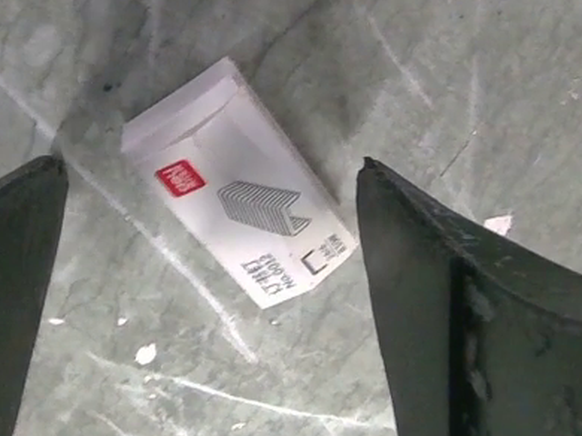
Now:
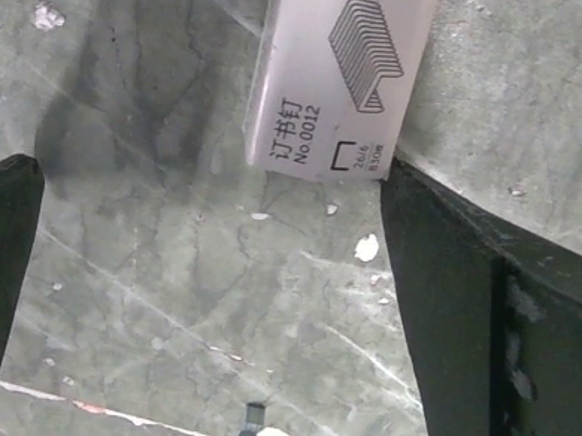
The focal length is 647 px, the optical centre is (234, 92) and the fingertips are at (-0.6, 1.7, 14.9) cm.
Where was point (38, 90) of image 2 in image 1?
out of view
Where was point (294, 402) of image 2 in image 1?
out of view
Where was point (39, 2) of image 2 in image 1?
out of view
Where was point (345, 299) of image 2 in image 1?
[118, 393]
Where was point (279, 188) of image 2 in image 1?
[79, 301]
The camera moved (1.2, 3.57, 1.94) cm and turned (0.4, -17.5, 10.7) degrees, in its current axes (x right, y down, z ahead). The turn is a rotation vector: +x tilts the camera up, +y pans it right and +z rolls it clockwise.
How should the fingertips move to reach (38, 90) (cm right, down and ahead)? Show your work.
Match in image 1: out of view, so can't triangulate
Depth by eye ~ 14.6 cm
Right of the camera = (x - centre x) * depth / focal length = (38 - 234) * 14.6 / 647 = -4.4 cm
Down from the camera = (y - centre y) * depth / focal length = (90 - 92) * 14.6 / 647 = 0.0 cm
Offset = (right, down, depth) - fingertips = (-4.4, 0.0, 14.6) - (-0.6, 1.7, 14.9) = (-3.8, -1.7, -0.3) cm
Would closing now pinch that exact spot? maybe
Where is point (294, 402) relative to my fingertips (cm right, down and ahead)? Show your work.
Match in image 1: out of view, so can't triangulate
Depth by eye ~ 18.8 cm
Right of the camera = (x - centre x) * depth / focal length = (294 - 234) * 18.8 / 647 = 1.7 cm
Down from the camera = (y - centre y) * depth / focal length = (402 - 92) * 18.8 / 647 = 9.0 cm
Offset = (right, down, depth) - fingertips = (1.7, 9.0, 18.8) - (-0.6, 1.7, 14.9) = (2.3, 7.3, 3.9) cm
Would closing now pinch that exact spot? no
